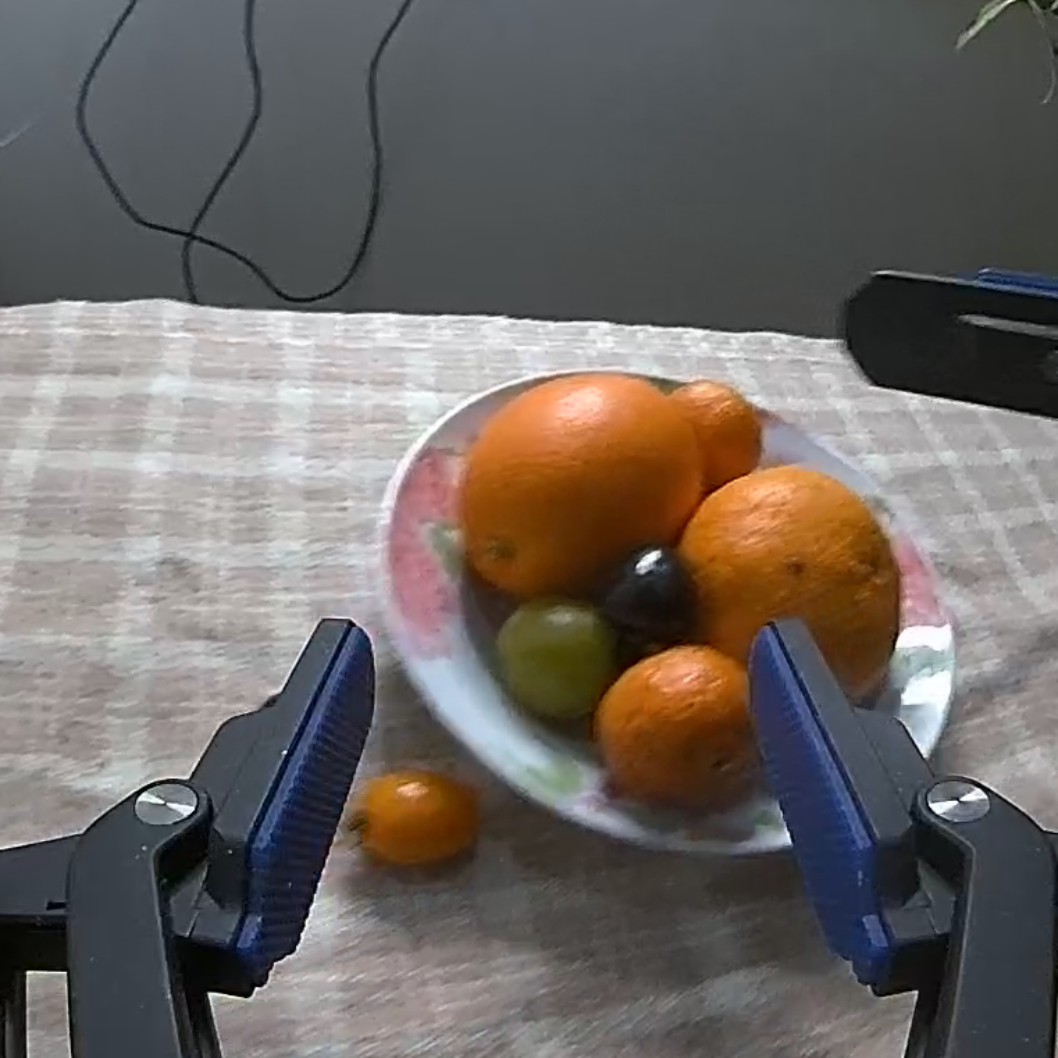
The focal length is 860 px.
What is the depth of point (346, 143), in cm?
57.2
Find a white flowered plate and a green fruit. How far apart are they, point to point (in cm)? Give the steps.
White flowered plate: pixel (442, 619), depth: about 22.6 cm
Green fruit: pixel (559, 649), depth: about 20.8 cm
Difference across the image: about 3.2 cm
Depth difference = 22.6 - 20.8 = 1.8 cm
Straight-line distance = sqrt(difference across the image^2 + depth difference^2) = sqrt(3.2^2 + 1.8^2) = 3.7 cm
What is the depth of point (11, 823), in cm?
16.7
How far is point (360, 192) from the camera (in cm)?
60.8
